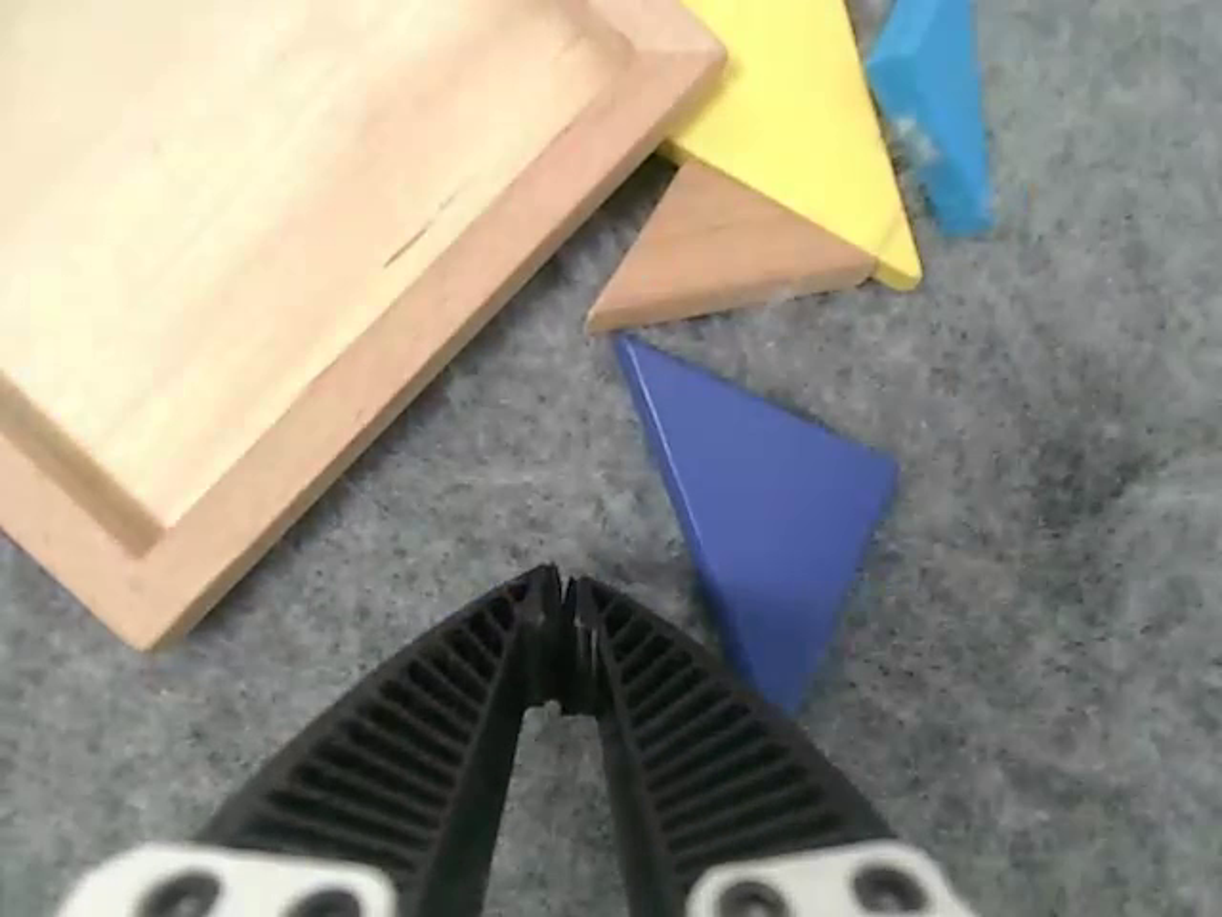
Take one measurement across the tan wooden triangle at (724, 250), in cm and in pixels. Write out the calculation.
True span ≈ 2.3 cm
Edges: (709, 169), (735, 308)
Span in pixels = √((735 - 709)² + (308 - 169)²) = 141 px
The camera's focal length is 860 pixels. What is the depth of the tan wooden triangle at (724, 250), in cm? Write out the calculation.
Depth = focal length × true span / span in pixels = 860 × 2.3 / 141 = 14.0 cm
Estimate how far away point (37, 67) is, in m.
0.13
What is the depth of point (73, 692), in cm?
12.6
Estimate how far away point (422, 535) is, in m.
0.13
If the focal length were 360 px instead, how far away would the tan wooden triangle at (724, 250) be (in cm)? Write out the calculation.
Depth = focal length × true span / span in pixels = 360 × 2.3 / 141 = 5.9 cm
